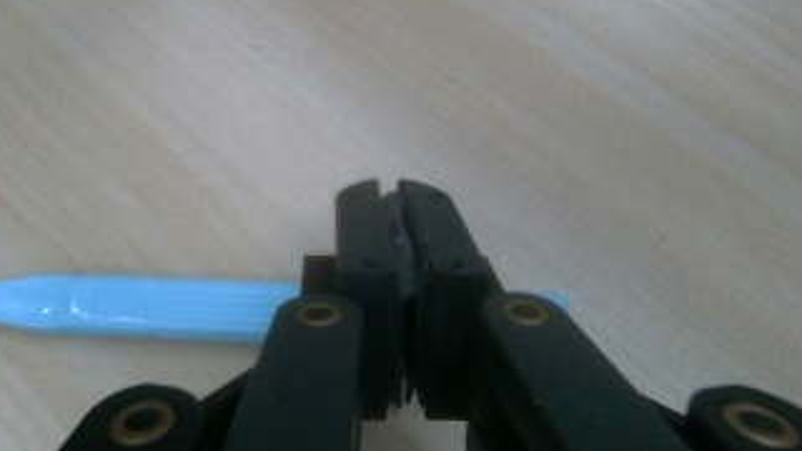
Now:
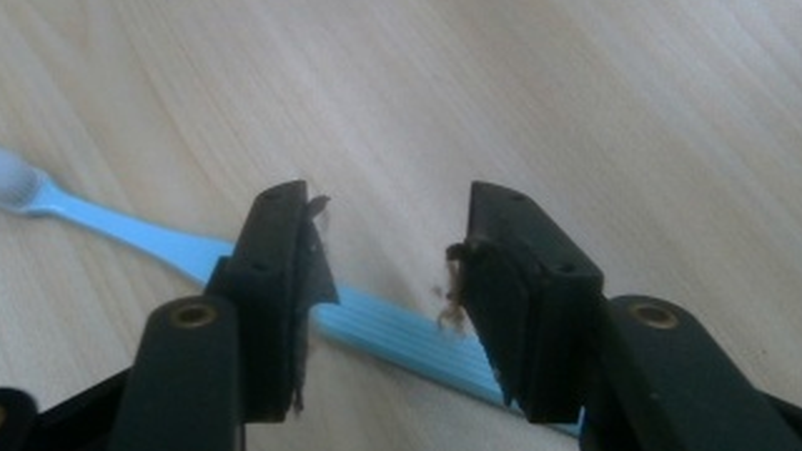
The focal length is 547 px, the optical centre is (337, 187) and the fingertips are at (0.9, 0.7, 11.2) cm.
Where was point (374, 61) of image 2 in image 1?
[181, 46]
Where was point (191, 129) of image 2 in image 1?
out of view
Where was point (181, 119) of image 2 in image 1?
out of view
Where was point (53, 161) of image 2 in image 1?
out of view
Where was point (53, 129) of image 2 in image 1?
out of view
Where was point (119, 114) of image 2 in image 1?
out of view
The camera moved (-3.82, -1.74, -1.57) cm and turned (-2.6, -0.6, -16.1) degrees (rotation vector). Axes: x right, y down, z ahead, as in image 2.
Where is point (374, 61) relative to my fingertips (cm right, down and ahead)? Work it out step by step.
Same point in image 1: (181, 46)
Lens distortion: small
With the camera's turn undone = (181, 46) rotated by (2.6, 0.6, 16.1) degrees = (234, -18)
Disparity in x = 234 - 374 = -140 px
Pixels from centre = 234 - 337 = -103 px
Depth = (focal length * move right - pixels from centre * move ahead) / disparity = (547 * (-3.82) - (-103) * (-1.57)) / (-140) = (-2089.54 - 161.71) / (-140) = -2251.25 / (-140) = 16.1 cm
Right of the camera = (x - centre x) * depth / focal length = (374 - 337) * 16.1 / 547 = 1.1 cm
Down from the camera = (y - centre y) * depth / focal length = (61 - 187) * 16.1 / 547 = -3.7 cm
Offset = (right, down, depth) - fingertips = (1.1, -3.7, 16.1) - (0.9, 0.7, 11.2) = (0.2, -4.4, 4.9) cm
If I closed now, would that point be between the fingertips? no
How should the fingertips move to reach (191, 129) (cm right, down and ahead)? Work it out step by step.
Same point in image 1: out of view, so can't triangulate
Depth by eye: about 15.1 cm
Right of the camera = (x - centre x) * depth / focal length = (191 - 337) * 15.1 / 547 = -4.0 cm
Down from the camera = (y - centre y) * depth / focal length = (129 - 187) * 15.1 / 547 = -1.6 cm
Offset = (right, down, depth) - fingertips = (-4.0, -1.6, 15.1) - (0.9, 0.7, 11.2) = (-4.9, -2.3, 3.9) cm
If I closed now, would that point be between the fingertips? no
